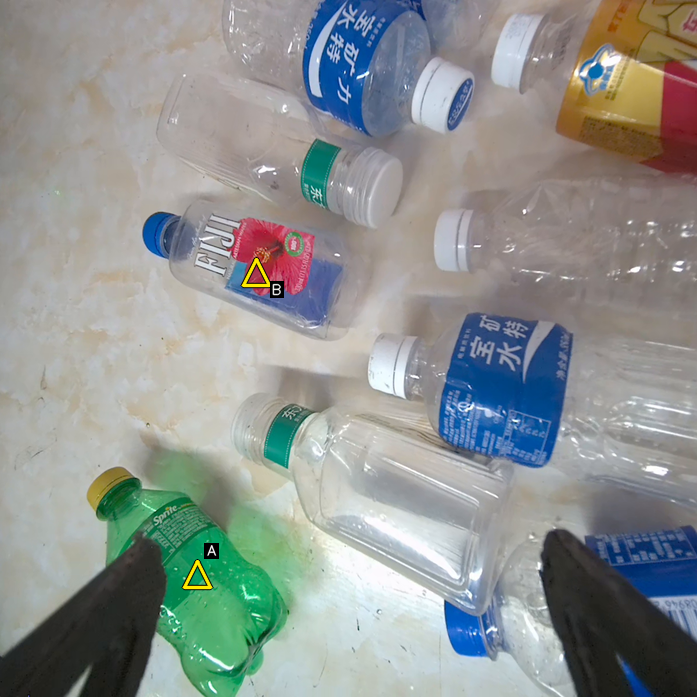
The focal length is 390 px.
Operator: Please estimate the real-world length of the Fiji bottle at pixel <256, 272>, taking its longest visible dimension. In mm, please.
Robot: 159 millimeters.
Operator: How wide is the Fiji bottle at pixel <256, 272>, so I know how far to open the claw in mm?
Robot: 51 millimeters.
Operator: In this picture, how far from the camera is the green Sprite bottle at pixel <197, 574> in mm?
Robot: 234 millimeters.
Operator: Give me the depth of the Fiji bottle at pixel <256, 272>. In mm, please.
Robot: 231 millimeters.
